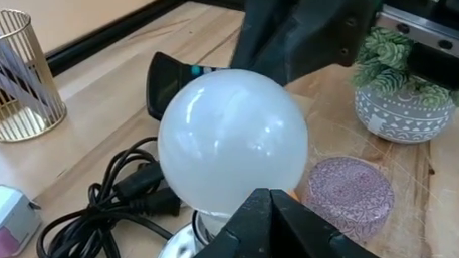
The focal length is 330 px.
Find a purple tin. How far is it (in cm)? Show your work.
Position in the image: (350, 196)
Opposite edges: (314, 167), (385, 219)
Span in the image = √((385 − 314)² + (219 − 167)²) = 88 px
Actual span ≈ 5.8 cm
Depth = focal length × actual span ÷ span in the image = 330 × 5.8 ÷ 88 = 21.8 cm
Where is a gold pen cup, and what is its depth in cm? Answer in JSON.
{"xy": [0, 78], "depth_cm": 28.2}
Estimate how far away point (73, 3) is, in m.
0.61
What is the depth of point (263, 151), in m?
0.11
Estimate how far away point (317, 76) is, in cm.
41.2
